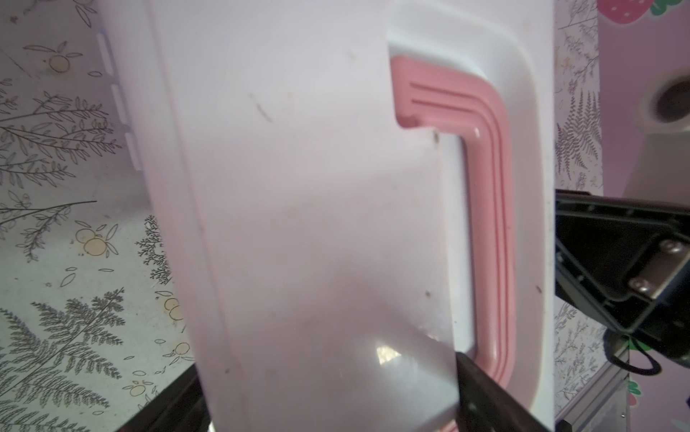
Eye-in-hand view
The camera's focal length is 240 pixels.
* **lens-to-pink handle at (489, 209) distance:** 9 cm
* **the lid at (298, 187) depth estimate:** 6 cm
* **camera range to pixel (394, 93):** 7 cm
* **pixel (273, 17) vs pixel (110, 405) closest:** pixel (273, 17)
